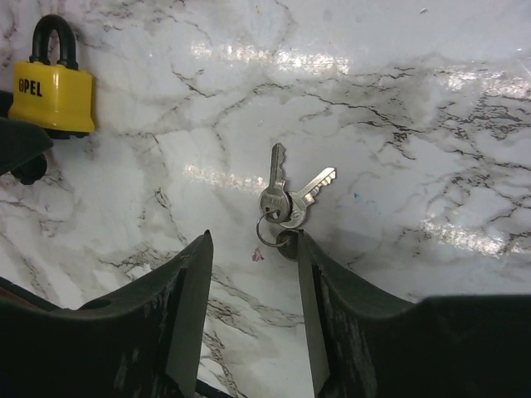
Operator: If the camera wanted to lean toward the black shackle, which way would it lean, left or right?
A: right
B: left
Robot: B
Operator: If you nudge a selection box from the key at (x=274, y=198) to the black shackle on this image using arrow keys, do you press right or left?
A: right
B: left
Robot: B
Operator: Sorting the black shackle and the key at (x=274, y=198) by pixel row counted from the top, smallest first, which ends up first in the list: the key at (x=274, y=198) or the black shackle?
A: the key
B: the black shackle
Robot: B
